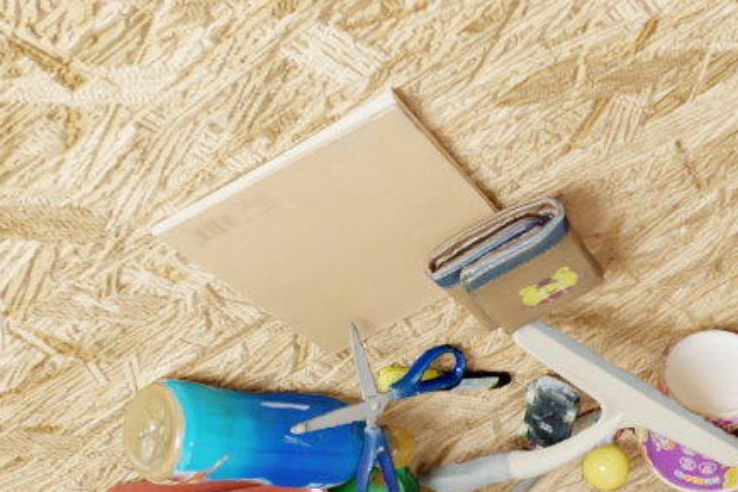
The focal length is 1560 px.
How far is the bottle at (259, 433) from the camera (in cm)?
102.8
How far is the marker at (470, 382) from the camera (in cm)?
110.2
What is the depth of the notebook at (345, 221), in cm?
89.8
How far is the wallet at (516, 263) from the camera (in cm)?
95.9
